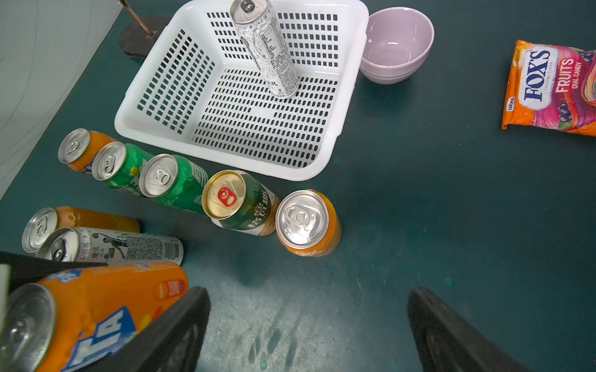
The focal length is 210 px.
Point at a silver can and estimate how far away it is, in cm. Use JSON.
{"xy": [253, 13], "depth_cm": 26.9}
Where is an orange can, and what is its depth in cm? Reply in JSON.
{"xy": [307, 221], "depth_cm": 20.7}
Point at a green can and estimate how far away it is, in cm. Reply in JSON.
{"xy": [172, 180], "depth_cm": 26.0}
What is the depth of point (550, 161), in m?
0.29
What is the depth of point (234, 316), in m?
0.30
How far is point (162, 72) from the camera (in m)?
0.37
